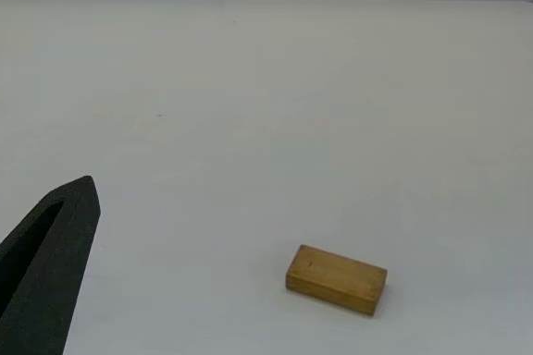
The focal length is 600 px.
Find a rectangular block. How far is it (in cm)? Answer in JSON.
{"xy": [329, 277], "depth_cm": 35.6}
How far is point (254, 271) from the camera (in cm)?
38.8
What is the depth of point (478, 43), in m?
0.606
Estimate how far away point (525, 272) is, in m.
0.390
